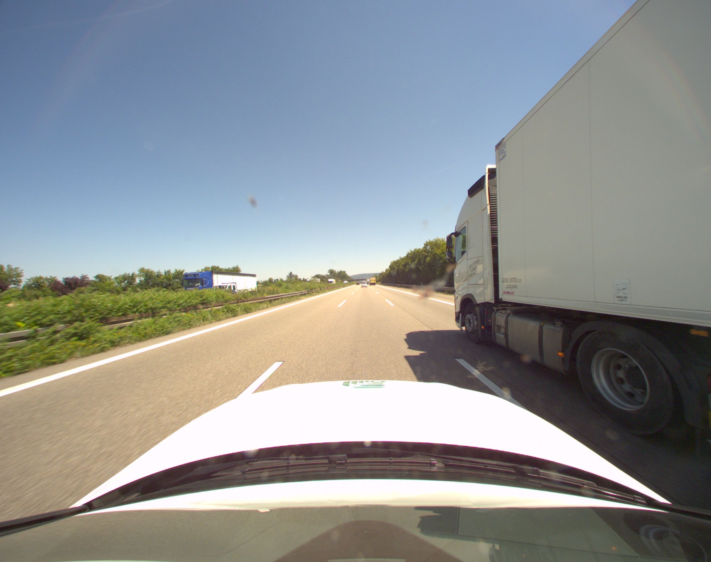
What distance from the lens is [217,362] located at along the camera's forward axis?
5263mm

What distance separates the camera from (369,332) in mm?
8103

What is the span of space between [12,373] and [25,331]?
988 millimetres

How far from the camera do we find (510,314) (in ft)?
15.7

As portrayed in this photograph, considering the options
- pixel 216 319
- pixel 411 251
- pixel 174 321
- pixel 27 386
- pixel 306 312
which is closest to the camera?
pixel 27 386

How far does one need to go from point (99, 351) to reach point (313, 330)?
16.6ft

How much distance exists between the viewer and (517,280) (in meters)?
4.48

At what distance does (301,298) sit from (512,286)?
23.5 meters

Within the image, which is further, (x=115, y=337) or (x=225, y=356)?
(x=115, y=337)

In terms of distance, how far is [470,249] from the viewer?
6522mm

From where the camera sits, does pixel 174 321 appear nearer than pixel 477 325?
No

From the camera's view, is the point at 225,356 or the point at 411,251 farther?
the point at 411,251

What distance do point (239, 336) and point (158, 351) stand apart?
1927mm

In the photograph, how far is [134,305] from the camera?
7.89m

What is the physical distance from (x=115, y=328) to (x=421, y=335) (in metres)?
8.16

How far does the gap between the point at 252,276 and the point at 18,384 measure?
44346 mm

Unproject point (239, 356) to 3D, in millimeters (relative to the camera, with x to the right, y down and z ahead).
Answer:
(-2549, 1610, 5614)

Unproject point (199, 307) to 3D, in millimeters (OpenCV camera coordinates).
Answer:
(-6586, 1128, 10900)

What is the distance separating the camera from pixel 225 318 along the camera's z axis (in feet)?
38.7

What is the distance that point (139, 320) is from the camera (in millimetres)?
7818

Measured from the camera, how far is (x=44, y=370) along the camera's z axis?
489 cm

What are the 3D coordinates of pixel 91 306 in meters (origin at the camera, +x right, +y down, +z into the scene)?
(-7.07, 0.70, 6.99)

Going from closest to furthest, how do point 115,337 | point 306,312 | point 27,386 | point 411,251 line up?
point 27,386 → point 115,337 → point 306,312 → point 411,251
